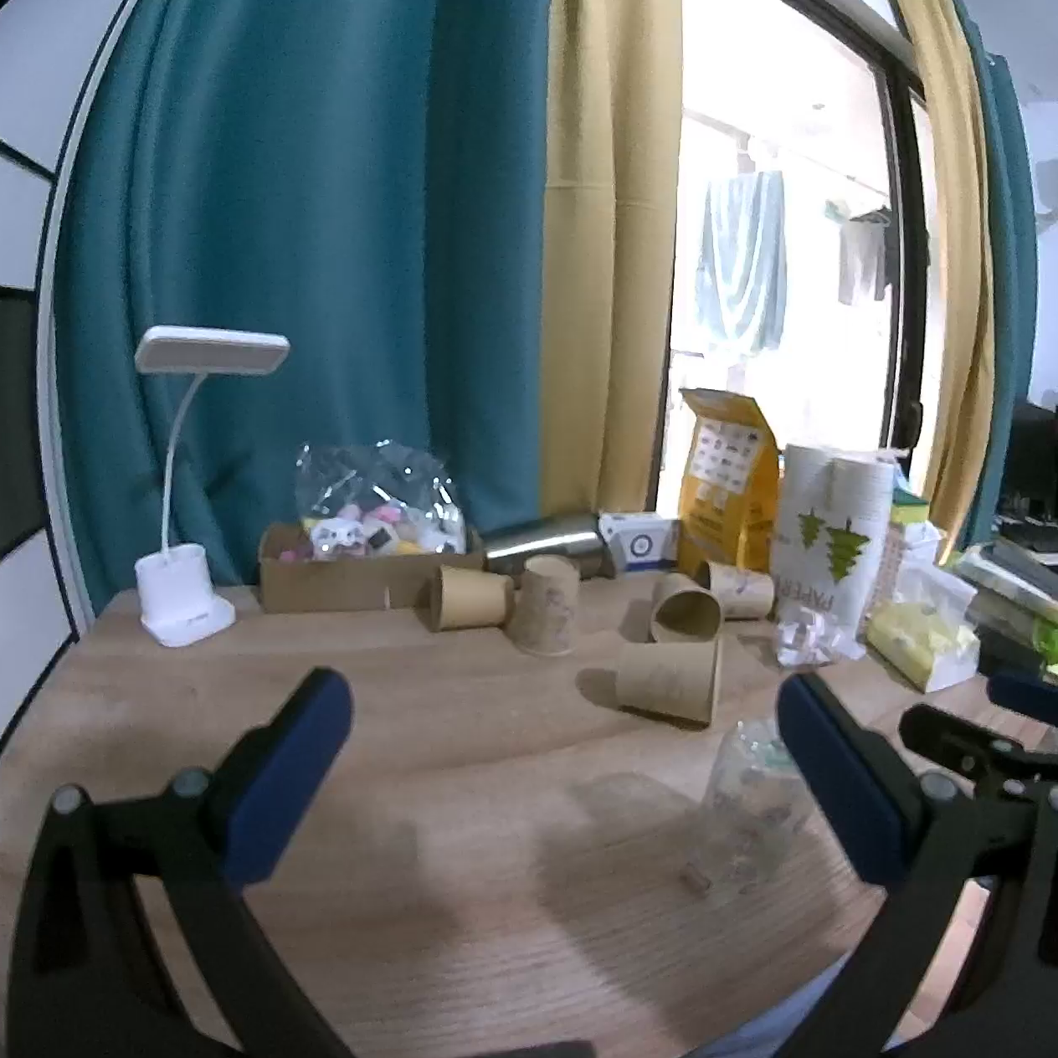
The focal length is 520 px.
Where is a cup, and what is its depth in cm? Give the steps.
Position in the image: (687, 612)
Endpoints: (652, 606), (722, 608)
Size in pixels = √((722 - 652)² + (608 - 606)²) = 70 px
Physical size ≈ 7.5 cm
Distance = focal length × physical size / size in pixels = 520 × 7.5 / 70 = 55.7 cm
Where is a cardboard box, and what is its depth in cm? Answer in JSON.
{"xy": [347, 582], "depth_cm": 53.3}
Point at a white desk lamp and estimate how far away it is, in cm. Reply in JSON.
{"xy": [180, 604], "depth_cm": 44.0}
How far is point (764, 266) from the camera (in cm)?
147.6
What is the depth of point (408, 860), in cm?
25.5
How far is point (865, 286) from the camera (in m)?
1.729
